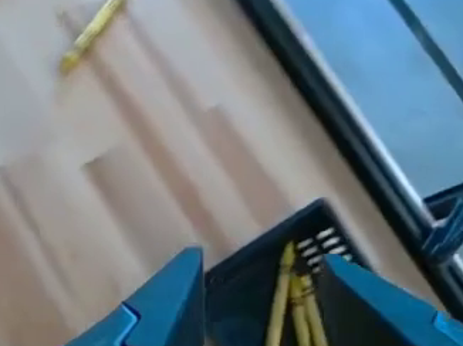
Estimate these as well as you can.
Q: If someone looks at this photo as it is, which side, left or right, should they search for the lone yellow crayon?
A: Left.
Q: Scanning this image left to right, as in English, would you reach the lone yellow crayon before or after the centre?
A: Before.
